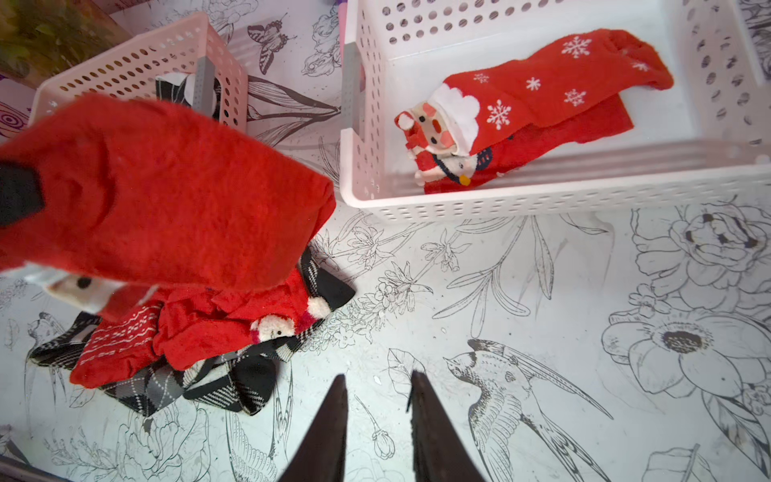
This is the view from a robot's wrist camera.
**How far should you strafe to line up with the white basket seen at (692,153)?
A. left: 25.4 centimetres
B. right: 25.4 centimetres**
B

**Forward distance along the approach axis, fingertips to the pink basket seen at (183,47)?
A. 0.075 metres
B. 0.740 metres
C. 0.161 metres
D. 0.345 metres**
D

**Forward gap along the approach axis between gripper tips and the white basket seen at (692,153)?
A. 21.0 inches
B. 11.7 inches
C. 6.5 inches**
C

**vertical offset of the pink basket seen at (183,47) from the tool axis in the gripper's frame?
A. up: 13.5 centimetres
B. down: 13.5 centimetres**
A

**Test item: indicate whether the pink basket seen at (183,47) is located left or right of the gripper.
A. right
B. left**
B

